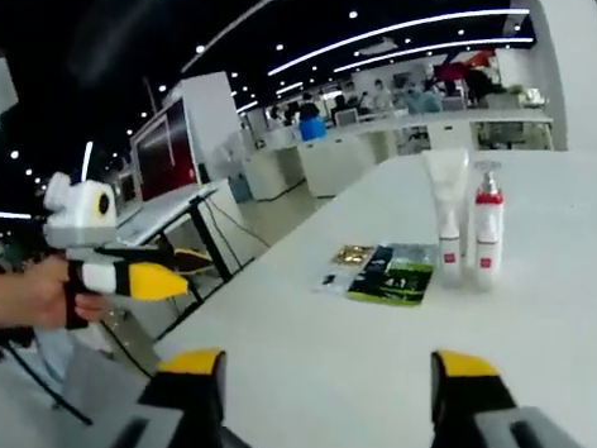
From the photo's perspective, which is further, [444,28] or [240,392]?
[444,28]

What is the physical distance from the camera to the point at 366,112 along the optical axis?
4833 millimetres

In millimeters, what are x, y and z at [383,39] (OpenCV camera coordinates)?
(1705, -3999, 4478)

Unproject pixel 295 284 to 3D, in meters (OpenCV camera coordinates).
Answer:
(-0.006, 0.107, 0.464)

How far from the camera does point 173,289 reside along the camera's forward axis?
7.76 inches

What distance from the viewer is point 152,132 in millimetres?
643

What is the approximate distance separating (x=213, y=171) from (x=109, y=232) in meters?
4.606

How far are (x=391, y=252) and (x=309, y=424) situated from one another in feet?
1.063

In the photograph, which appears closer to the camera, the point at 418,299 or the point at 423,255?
the point at 418,299

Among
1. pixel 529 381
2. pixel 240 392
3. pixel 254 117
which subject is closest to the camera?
pixel 529 381

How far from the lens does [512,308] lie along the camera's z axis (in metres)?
0.239

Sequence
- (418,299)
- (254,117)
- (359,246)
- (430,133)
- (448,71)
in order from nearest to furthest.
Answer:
(418,299)
(359,246)
(430,133)
(448,71)
(254,117)

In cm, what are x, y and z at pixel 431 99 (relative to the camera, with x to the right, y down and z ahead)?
(221.1, -217.3, 375.4)

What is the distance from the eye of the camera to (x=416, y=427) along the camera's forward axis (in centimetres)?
17.2

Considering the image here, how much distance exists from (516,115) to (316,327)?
2.699 m

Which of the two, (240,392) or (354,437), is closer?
(354,437)

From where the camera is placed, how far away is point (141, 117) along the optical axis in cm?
486.7

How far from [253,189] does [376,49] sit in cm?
399.9

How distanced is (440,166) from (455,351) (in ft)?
0.737

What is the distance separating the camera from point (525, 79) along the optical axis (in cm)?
332.5

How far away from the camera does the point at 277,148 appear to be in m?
3.560

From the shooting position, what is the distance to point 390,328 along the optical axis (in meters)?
0.300

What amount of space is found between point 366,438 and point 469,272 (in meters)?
0.277
